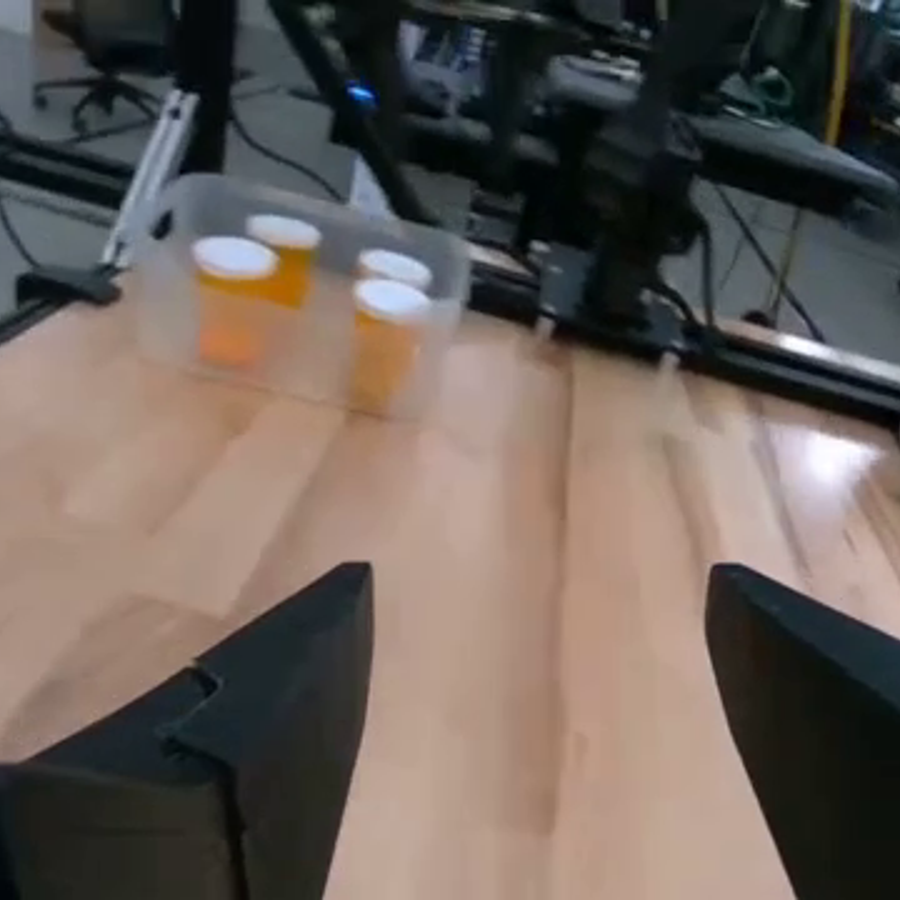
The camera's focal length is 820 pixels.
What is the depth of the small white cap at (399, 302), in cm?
46.7
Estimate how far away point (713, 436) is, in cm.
58.8
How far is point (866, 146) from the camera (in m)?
4.77
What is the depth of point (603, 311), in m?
0.67
